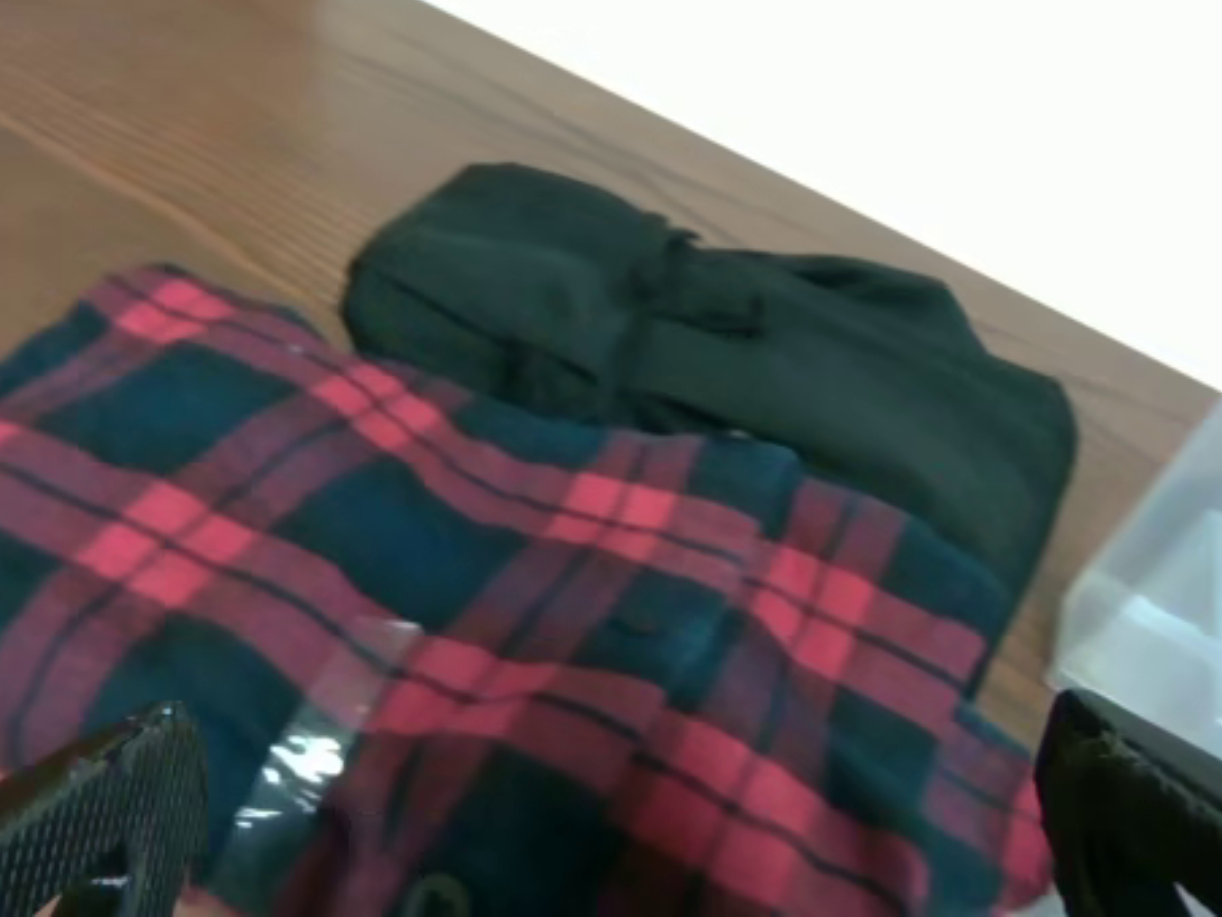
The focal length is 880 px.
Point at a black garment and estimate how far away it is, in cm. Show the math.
Location: (533, 290)
Edge pixels: (399, 222), (1065, 471)
Apparent size = sqrt((1065 - 399)^2 + (471 - 222)^2) = 711 px
Actual size ≈ 27.9 cm
Distance = focal length * actual size / apparent size = 880 * 27.9 / 711 = 34.5 cm
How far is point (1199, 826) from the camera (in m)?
0.069
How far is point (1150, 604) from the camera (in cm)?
27.5
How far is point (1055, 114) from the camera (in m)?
0.512
